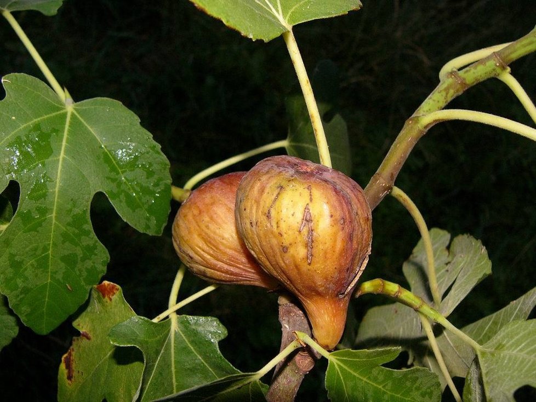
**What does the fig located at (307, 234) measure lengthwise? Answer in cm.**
6.4 cm

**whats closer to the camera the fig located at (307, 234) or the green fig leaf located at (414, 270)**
The fig

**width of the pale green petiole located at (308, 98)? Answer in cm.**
0.4 cm

